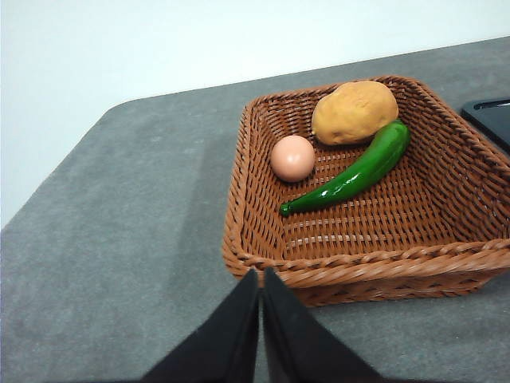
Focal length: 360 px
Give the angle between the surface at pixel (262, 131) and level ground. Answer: approx. 65 degrees
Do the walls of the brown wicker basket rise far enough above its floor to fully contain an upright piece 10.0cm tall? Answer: no
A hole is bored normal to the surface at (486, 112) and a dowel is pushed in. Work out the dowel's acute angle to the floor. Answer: approx. 84 degrees
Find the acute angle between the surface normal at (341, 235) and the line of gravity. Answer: approx. 2 degrees
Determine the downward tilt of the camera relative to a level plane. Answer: approx. 33 degrees
